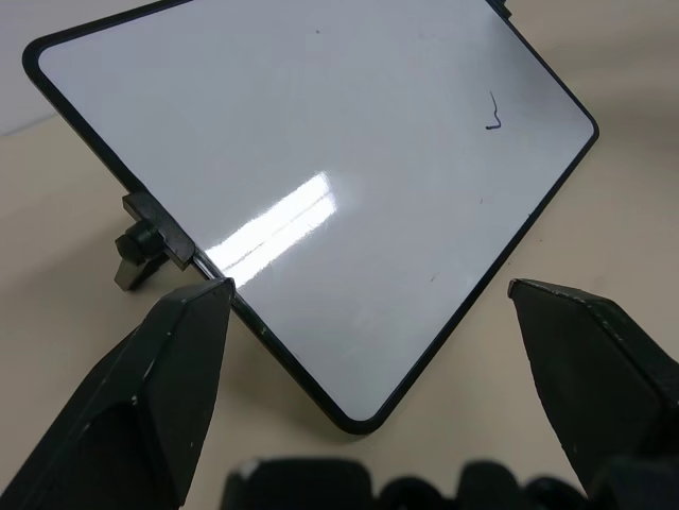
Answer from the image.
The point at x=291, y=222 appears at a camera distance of 16.4cm.
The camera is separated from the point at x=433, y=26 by 23.6cm.
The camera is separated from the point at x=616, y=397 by 6.7cm.
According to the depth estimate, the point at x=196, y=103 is 16.5cm from the camera.
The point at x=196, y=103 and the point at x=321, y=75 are 6.0cm apart.
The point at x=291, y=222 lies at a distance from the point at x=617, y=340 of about 11.9cm.
